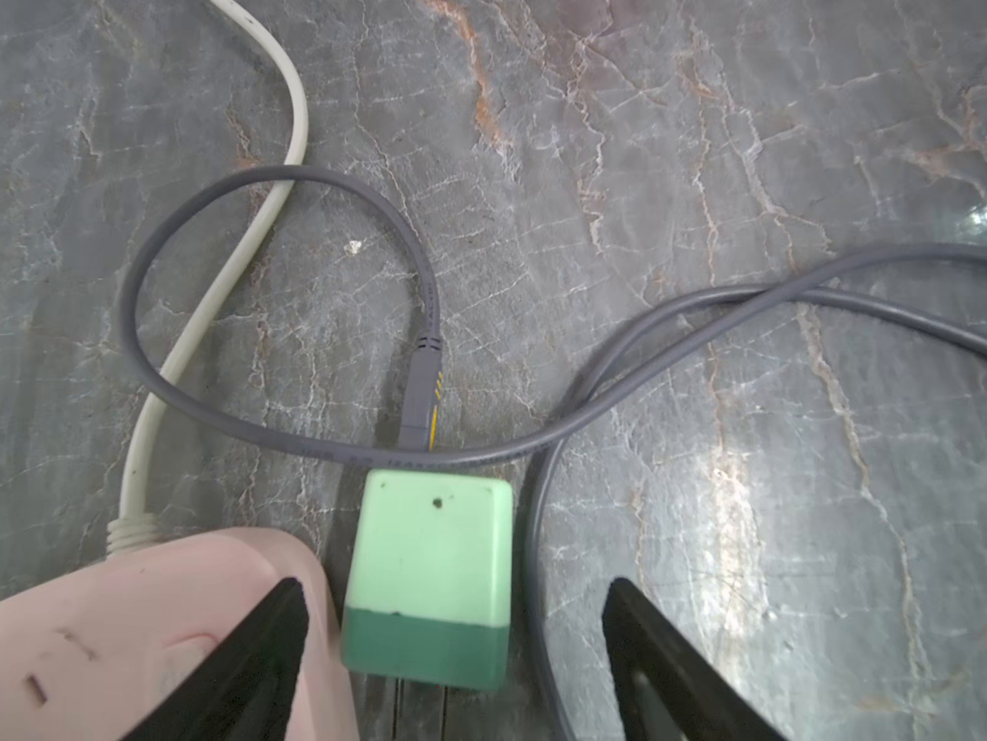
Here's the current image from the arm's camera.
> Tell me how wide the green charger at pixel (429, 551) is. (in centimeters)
4.0cm.
